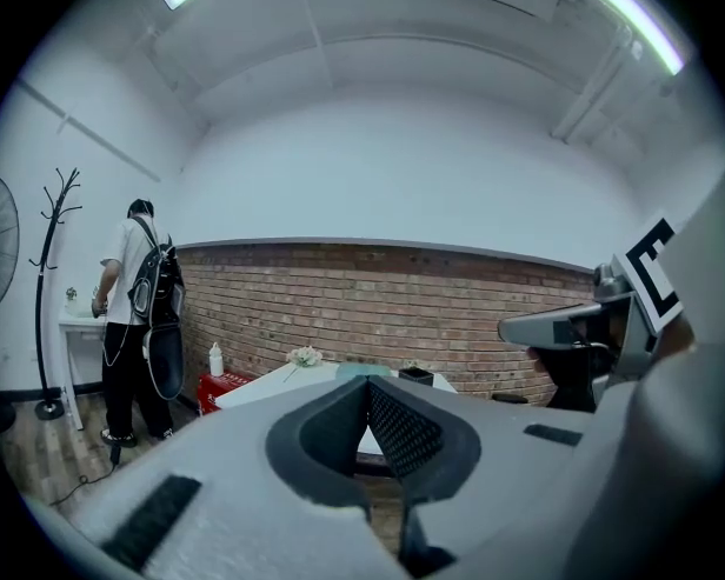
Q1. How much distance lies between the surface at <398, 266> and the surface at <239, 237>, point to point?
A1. 1.020 m.

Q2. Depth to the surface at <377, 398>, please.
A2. 0.094 m.

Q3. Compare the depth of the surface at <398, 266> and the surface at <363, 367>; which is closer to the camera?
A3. The surface at <363, 367>.

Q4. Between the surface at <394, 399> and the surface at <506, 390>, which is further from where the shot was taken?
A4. The surface at <506, 390>.

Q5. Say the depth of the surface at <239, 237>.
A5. 0.990 m.

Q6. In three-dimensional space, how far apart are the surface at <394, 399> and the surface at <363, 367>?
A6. 0.818 m.

